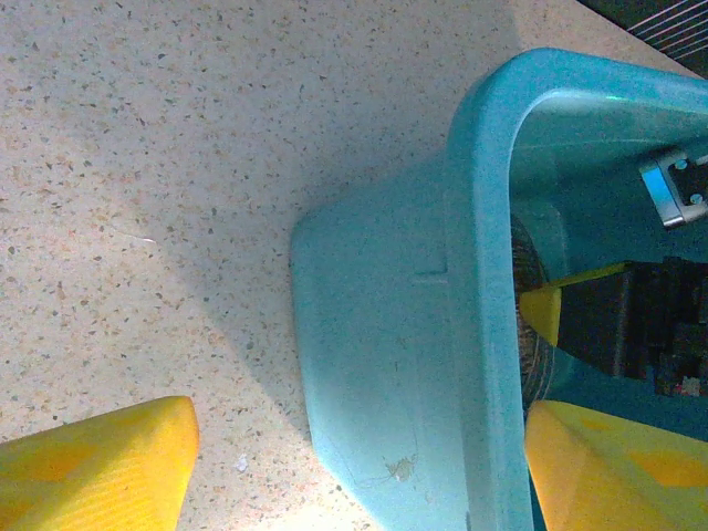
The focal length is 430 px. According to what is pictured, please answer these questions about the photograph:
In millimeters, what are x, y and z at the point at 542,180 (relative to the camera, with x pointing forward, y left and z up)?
(326, -143, 64)

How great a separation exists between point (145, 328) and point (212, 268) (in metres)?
0.049

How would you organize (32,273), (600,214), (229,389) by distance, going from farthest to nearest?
1. (600,214)
2. (229,389)
3. (32,273)

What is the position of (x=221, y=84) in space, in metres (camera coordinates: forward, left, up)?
(0.258, 0.080, 0.109)

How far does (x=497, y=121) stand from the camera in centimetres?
11.3

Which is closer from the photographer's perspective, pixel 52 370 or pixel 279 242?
pixel 52 370

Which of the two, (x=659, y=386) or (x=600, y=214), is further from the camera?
(x=600, y=214)

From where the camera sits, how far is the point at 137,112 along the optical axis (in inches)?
9.21

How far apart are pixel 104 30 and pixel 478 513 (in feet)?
0.912

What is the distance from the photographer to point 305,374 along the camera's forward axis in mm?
261

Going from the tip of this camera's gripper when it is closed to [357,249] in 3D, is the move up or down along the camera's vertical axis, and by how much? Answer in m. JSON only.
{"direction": "up", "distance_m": 0.041}

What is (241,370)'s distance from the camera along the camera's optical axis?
259mm

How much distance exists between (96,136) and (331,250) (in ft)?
0.451

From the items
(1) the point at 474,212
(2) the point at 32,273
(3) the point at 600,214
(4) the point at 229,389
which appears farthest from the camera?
(3) the point at 600,214

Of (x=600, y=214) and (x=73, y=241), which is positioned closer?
(x=73, y=241)

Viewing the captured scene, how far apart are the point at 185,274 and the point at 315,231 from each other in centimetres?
7.9

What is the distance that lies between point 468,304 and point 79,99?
225 millimetres

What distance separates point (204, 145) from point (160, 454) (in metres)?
0.210

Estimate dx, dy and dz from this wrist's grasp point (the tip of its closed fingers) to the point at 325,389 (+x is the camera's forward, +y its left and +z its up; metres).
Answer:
(0.145, 0.017, -0.035)

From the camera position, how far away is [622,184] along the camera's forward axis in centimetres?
34.4

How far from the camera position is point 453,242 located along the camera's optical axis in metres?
0.115

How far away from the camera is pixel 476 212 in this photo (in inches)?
4.29

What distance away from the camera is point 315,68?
29.1cm

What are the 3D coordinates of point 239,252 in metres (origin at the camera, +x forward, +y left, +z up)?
(0.261, 0.069, 0.007)

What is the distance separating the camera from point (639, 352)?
8.93 inches

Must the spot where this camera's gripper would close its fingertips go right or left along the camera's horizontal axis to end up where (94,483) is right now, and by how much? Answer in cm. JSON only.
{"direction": "left", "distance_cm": 3.8}

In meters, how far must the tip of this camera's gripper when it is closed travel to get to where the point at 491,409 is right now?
0.038
